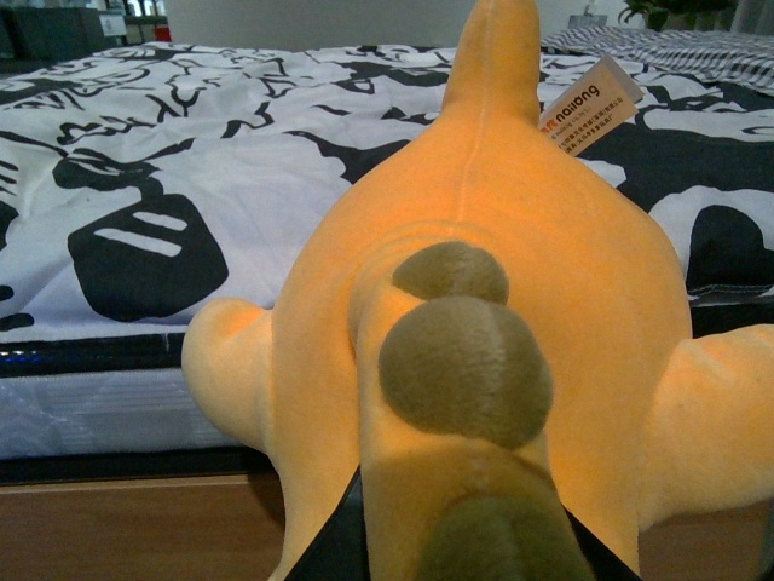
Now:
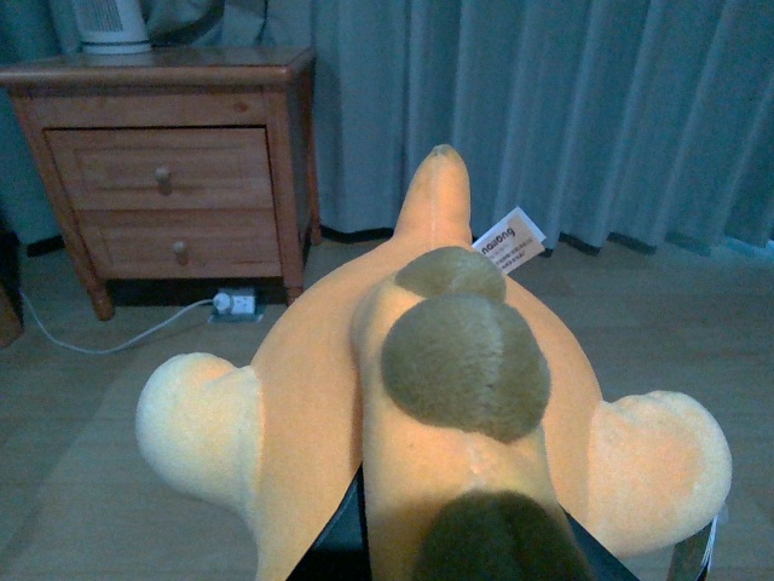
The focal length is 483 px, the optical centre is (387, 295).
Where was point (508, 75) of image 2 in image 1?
hidden
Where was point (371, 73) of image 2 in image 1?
hidden
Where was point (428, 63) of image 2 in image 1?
hidden
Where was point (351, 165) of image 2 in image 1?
hidden
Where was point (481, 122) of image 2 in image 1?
hidden
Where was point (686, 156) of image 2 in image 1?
hidden
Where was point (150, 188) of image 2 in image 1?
hidden
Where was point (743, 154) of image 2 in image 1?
hidden
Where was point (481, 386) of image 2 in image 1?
moved
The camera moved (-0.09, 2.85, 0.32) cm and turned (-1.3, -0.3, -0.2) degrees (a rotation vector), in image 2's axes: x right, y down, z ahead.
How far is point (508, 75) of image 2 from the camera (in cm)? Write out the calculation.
Match in image 1: hidden, so can't triangulate
Estimated depth ≈ 116.8 cm
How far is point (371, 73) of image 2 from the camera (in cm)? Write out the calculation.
Match in image 1: hidden, so can't triangulate
Estimated depth ≈ 115.4 cm
